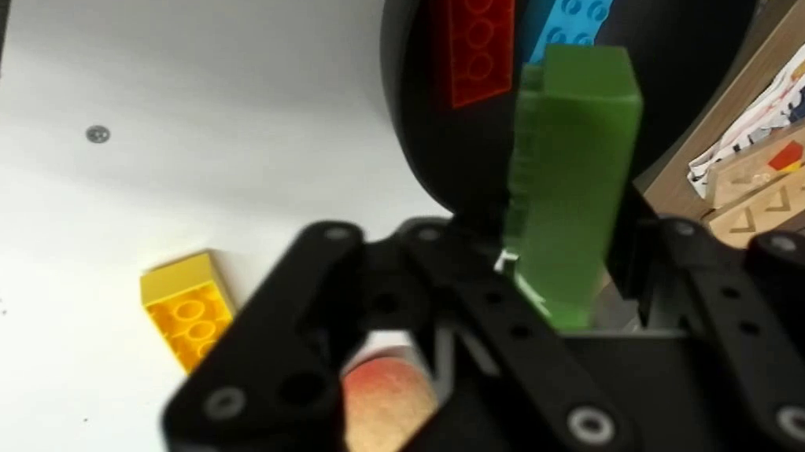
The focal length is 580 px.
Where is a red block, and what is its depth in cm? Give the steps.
Location: (481, 31)
Edge pixels: (434, 26), (514, 27)
Apparent size = sqrt((514 - 434)^2 + (27 - 26)^2) = 80 px
Real size: about 3.5 cm
Distance = focal length * real size / apparent size = 580 * 3.5 / 80 = 25.4 cm
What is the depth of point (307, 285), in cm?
10.4
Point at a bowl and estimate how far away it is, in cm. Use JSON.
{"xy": [683, 12], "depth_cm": 25.7}
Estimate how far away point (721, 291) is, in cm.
9.7
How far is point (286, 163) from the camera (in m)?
0.260
